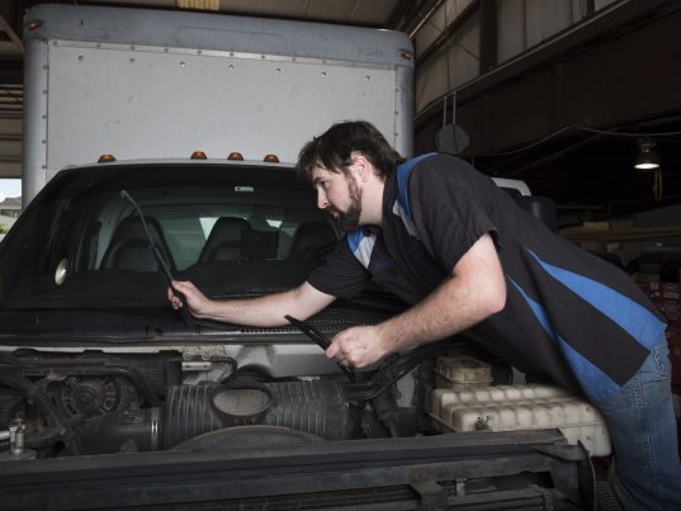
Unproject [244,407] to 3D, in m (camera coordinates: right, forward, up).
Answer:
(-0.28, 1.82, -0.45)

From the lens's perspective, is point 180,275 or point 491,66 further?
point 491,66

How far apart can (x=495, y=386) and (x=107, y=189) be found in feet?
6.60

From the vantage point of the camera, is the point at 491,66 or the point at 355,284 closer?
the point at 355,284

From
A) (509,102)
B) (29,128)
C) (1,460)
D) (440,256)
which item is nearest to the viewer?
(1,460)

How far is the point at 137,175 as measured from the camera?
295 cm

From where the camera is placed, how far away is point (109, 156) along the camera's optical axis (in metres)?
3.16

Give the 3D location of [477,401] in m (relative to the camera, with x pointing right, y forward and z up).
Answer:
(0.40, 1.84, -0.43)

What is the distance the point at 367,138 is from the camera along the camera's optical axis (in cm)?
200

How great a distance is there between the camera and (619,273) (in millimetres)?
1904

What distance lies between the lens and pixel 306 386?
192 centimetres

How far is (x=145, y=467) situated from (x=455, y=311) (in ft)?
2.86

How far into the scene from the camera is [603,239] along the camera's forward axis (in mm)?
6890

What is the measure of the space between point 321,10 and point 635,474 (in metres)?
8.83

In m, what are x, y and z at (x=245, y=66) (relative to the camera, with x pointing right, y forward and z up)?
(-0.56, 3.61, 1.10)

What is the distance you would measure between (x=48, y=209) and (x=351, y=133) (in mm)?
1532

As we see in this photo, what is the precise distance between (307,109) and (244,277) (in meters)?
1.55

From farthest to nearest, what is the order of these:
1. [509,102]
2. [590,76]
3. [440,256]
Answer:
[509,102] → [590,76] → [440,256]

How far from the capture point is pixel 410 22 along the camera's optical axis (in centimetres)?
1042

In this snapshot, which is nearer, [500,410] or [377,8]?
[500,410]

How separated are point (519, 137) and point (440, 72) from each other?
378 cm

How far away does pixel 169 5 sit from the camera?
9.42 meters

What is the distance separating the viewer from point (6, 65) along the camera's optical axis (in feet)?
38.1
